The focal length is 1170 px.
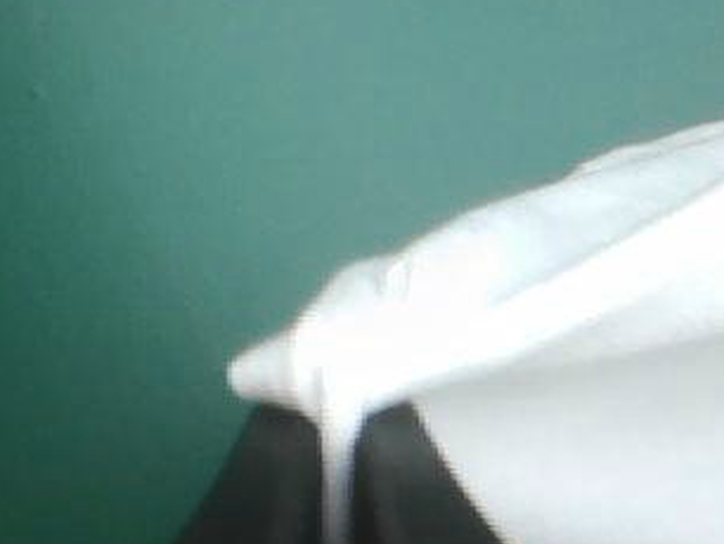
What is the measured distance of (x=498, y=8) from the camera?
0.28m

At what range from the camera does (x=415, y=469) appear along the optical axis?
101 millimetres

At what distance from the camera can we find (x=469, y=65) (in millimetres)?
277

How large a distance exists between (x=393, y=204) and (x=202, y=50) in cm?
5.9

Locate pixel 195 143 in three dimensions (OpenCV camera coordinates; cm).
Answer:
(-3.9, -3.0, 27.1)

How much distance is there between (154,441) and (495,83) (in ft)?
0.37

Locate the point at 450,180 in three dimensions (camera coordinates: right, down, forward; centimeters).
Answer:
(2.1, -2.1, 27.2)

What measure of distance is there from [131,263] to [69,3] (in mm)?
66

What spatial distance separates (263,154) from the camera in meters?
0.27

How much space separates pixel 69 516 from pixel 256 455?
0.17 meters

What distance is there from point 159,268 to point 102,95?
0.04 metres

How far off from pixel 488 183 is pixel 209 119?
6.7 centimetres

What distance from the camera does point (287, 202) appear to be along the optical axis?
0.27m

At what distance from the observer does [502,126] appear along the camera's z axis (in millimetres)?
275

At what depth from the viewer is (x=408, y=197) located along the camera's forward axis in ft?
0.89

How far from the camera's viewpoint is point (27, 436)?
258 millimetres

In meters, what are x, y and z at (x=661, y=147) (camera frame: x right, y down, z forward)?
(0.069, -0.029, 0.272)

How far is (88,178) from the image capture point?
0.881 feet
